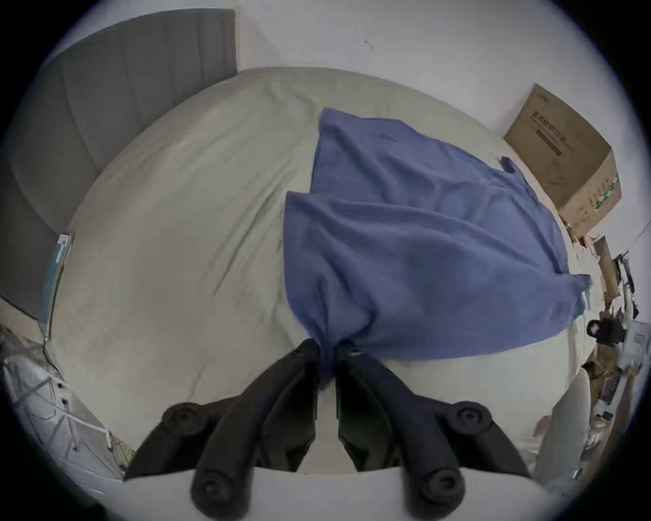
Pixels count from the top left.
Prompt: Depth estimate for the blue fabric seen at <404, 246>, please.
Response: 15.6 cm, roughly.

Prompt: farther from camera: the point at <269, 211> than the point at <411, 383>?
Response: Yes

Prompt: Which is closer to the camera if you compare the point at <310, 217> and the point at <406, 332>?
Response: Going with the point at <406, 332>.

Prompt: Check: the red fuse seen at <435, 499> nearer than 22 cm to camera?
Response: There isn't a red fuse in this view.

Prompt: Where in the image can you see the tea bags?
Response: No tea bags in view, so I can't say.

